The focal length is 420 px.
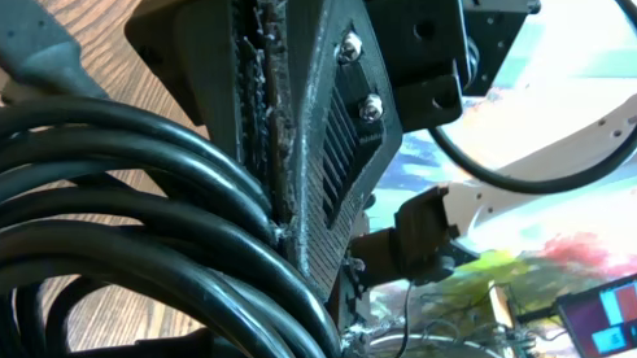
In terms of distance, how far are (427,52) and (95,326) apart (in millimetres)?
240

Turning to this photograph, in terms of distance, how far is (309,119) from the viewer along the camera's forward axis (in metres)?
0.091

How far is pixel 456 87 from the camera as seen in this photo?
139 mm

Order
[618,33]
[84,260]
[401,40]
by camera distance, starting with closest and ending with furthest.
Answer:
[84,260], [401,40], [618,33]

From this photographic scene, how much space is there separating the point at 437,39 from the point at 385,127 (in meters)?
0.032

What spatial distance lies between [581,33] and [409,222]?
0.808 feet

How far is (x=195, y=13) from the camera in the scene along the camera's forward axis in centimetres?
10.1

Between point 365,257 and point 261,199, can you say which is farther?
point 365,257

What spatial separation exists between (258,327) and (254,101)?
0.160 ft

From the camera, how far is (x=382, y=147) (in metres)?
0.130

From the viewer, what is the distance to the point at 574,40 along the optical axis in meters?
0.235

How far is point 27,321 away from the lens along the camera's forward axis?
8.7cm

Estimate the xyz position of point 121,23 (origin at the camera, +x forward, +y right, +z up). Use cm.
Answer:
(35.1, -16.3, 12.8)

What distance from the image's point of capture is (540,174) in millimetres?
358

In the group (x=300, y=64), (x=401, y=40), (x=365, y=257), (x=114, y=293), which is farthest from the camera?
(x=365, y=257)

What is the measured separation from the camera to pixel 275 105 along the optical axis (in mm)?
89

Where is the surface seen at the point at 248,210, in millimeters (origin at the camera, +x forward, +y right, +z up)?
(74, -12, -6)

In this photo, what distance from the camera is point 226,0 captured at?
0.325 feet

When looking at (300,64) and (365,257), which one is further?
(365,257)

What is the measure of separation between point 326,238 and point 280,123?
1.13 inches

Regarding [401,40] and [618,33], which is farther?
[618,33]

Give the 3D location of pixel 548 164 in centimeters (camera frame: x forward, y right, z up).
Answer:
(35.6, 19.5, 1.2)

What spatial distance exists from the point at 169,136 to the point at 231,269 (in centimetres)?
2.4
